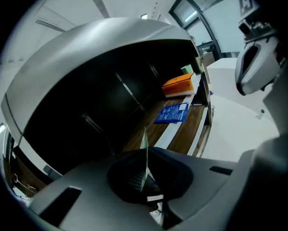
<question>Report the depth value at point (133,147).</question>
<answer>I'd say 23.8 centimeters.</answer>
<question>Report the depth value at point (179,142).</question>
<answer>I'd say 43.7 centimeters.</answer>
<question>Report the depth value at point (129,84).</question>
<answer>I'd say 54.0 centimeters.</answer>
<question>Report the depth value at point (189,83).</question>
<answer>I'd say 23.0 centimeters.</answer>
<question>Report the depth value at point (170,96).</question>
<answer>I'd say 34.2 centimeters.</answer>
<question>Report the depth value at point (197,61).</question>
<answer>I'd say 33.4 centimeters.</answer>
